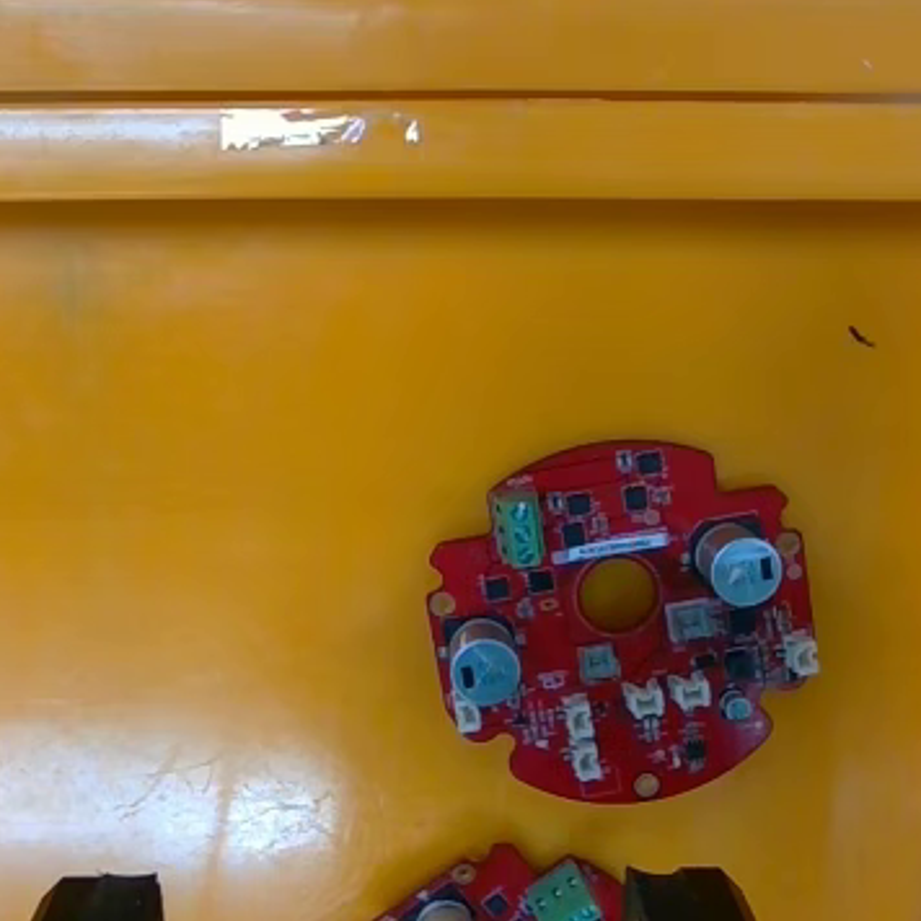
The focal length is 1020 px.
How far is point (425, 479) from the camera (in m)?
0.245
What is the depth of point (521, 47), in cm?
15.6
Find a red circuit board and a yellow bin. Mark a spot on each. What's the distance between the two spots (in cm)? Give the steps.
Red circuit board: at (573, 684), depth ≈ 24.9 cm
Yellow bin: at (166, 234), depth ≈ 22.8 cm
Offset in the image plane ≈ 14.2 cm
Depth offset = 24.9 − 22.8 = 2.1 cm
Distance = √(offset in the image plane² + depth offset²) = √(14.2² + 2.1²) = 14.4 cm
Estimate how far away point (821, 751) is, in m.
0.268
